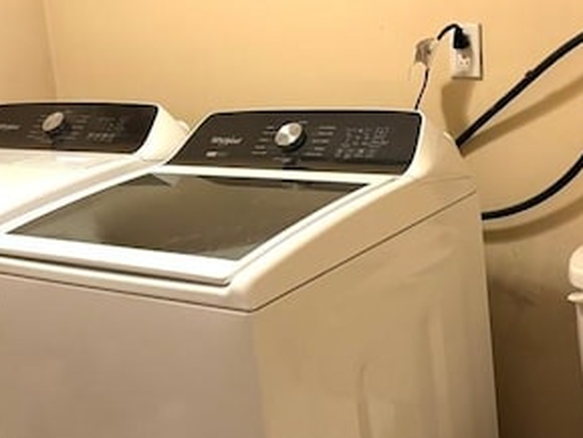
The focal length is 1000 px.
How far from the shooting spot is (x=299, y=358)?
1.43 meters

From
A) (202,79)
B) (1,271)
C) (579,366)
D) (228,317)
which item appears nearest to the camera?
(228,317)

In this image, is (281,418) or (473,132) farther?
(473,132)

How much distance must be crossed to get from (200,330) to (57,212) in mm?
485

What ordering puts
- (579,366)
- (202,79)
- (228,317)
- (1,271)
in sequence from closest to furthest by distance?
(228,317)
(1,271)
(579,366)
(202,79)

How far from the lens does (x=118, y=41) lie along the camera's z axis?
2546mm

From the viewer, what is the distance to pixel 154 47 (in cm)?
248

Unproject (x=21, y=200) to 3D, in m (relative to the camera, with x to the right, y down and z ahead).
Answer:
(-0.49, -0.03, 1.79)

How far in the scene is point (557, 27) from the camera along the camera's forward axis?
73.0 inches

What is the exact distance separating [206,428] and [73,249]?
348mm

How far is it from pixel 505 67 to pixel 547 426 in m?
0.75

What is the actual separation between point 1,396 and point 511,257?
103 centimetres

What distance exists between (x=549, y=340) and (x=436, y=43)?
0.64 metres

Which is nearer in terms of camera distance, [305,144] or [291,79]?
[305,144]

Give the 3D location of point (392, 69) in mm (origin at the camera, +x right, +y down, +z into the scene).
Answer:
(211, -313, 2085)

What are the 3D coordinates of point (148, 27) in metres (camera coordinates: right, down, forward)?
(-0.36, -0.48, 2.47)

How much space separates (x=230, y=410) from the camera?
1389 millimetres

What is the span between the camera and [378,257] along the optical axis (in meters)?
1.58

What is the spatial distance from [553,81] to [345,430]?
2.63 ft

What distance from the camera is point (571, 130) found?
190 centimetres

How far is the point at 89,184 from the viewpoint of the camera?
1.90 m

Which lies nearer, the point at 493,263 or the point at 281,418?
the point at 281,418

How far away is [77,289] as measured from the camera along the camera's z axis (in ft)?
4.94
